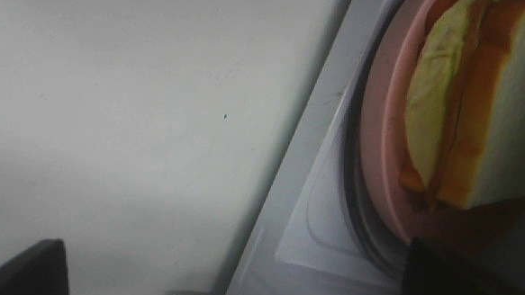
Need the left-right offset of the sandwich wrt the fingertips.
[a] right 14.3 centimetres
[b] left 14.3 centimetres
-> [a]
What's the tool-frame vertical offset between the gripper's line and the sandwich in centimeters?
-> Up 0.8 centimetres.
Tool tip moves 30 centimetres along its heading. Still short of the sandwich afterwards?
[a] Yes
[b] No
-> [b]
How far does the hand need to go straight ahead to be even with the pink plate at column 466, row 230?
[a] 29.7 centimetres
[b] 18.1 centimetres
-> [b]
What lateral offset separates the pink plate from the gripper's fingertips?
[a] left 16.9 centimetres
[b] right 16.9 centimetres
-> [b]
